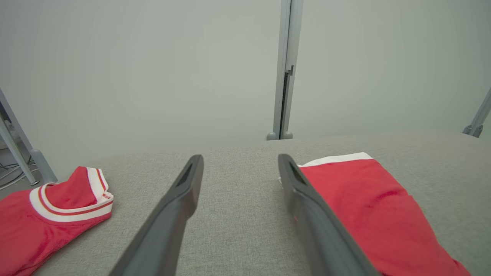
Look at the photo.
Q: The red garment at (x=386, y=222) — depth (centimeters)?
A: 19.9
